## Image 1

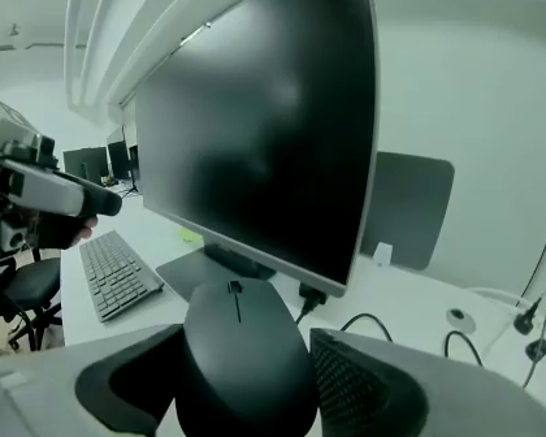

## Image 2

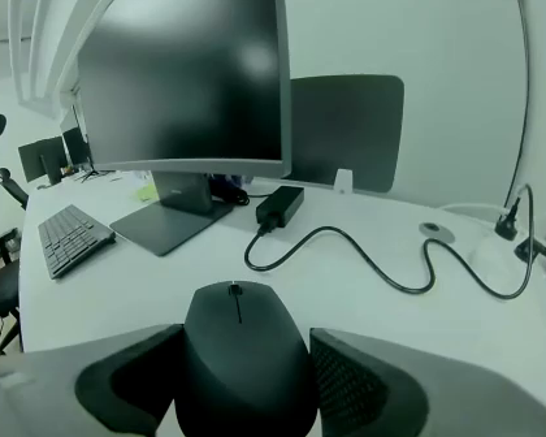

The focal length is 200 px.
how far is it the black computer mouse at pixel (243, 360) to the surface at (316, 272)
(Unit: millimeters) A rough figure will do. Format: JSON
{"answer_mm": 163}
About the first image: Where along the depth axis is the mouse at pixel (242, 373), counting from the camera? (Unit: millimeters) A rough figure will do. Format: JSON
{"answer_mm": 60}
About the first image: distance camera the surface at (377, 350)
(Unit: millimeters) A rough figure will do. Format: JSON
{"answer_mm": 56}
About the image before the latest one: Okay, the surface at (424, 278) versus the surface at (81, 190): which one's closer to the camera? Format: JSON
{"answer": "surface at (81, 190)"}
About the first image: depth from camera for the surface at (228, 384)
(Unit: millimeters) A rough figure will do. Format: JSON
{"answer_mm": 57}
